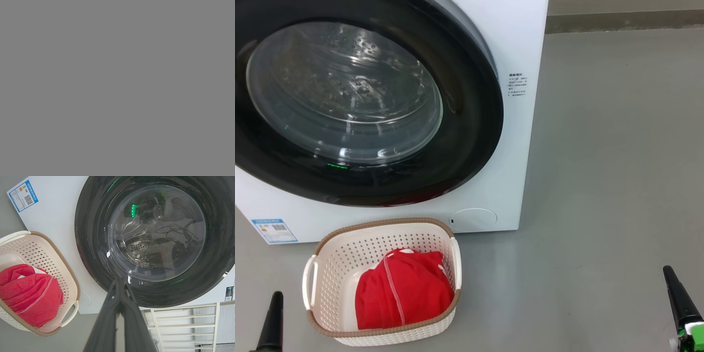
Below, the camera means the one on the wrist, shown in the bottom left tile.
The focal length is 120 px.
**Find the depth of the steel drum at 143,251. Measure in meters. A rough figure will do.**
0.39 meters

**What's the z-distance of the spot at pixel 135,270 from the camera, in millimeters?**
429 millimeters

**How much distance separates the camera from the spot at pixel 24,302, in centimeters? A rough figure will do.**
31 centimeters

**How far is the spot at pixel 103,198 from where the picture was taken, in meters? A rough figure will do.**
0.30 meters

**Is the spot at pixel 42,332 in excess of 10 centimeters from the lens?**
yep

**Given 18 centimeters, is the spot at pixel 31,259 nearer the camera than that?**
nope

